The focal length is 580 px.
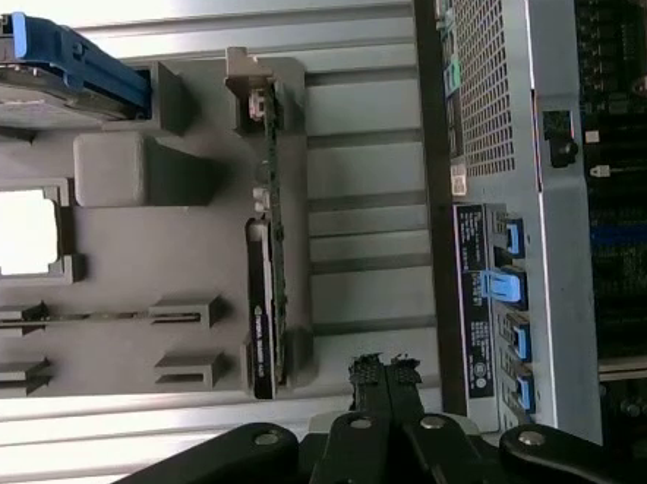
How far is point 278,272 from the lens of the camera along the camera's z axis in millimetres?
308

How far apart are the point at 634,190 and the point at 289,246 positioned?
0.702 ft

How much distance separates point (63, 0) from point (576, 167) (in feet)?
1.083

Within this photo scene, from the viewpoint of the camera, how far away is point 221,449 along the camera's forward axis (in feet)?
0.313

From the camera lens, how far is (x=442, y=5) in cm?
32.2

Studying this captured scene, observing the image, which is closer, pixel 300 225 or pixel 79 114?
pixel 79 114

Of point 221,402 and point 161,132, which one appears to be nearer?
point 161,132

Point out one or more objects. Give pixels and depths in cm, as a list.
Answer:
- gpu [262, 294]: 29.0 cm
- holder [119, 250]: 36.7 cm

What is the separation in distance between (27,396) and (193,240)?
141mm

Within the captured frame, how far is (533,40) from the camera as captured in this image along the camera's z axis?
190mm

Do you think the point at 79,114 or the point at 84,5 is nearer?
the point at 79,114

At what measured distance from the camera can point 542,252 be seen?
0.197 metres

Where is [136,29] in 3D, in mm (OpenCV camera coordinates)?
(-118, -134, 363)

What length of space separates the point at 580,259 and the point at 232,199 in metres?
0.225

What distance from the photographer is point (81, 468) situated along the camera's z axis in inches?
15.26

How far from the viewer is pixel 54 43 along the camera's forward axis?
0.214 metres

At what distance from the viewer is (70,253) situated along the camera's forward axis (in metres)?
0.362

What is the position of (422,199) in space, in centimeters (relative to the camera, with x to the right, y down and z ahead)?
(6.3, -2.7, 36.3)
